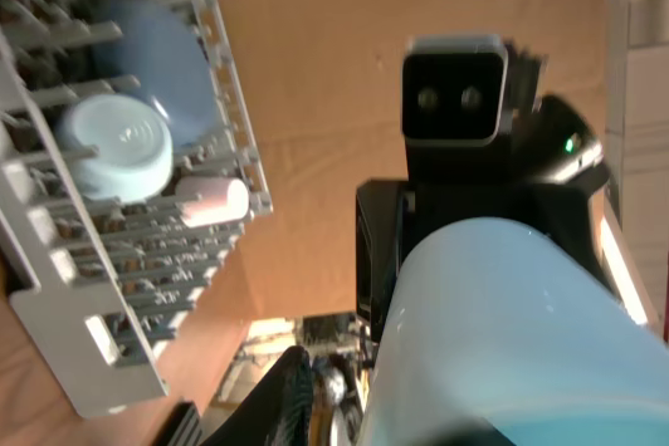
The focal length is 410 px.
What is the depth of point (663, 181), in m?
3.02
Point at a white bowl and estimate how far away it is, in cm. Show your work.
Position in the image: (110, 123)
Edge pixels: (96, 96), (140, 200)
Span in pixels = sqrt((140 - 96)^2 + (200 - 96)^2) = 113 px
Physical span ≈ 11.1 cm
Distance = focal length * physical span / span in pixels = 410 * 11.1 / 113 = 40.3 cm
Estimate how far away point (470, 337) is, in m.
0.07
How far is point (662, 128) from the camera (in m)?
2.90
